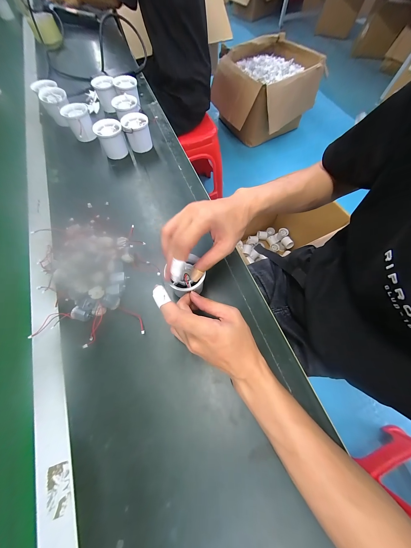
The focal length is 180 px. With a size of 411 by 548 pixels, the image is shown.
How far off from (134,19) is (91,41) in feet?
0.615

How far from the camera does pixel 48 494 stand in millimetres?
201

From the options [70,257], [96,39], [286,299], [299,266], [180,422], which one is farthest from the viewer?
[96,39]

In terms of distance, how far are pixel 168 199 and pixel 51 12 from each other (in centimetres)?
92.9

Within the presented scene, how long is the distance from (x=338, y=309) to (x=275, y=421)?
22.7cm

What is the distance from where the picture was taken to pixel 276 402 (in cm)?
19.5

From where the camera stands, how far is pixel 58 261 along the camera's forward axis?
0.909 feet

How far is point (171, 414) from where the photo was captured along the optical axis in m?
0.229

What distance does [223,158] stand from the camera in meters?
1.395

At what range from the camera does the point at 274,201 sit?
0.875 ft

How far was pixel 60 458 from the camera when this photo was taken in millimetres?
214

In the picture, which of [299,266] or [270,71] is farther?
[270,71]

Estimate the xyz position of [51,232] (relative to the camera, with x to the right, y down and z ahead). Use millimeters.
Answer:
(-239, -65, 283)

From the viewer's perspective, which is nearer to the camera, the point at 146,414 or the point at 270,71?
the point at 146,414

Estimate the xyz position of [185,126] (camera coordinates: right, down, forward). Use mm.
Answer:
(-91, -682, 840)

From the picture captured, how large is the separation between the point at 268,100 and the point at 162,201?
4.648 ft

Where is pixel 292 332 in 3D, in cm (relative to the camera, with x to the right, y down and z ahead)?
(18.8, 12.6, 39.2)

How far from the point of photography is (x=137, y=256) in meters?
0.305

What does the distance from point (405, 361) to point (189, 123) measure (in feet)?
3.448

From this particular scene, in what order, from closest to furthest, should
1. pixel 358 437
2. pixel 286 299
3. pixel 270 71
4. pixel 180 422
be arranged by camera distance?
1. pixel 180 422
2. pixel 286 299
3. pixel 358 437
4. pixel 270 71

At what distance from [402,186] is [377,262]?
0.090m

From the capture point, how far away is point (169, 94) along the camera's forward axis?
29.07 inches
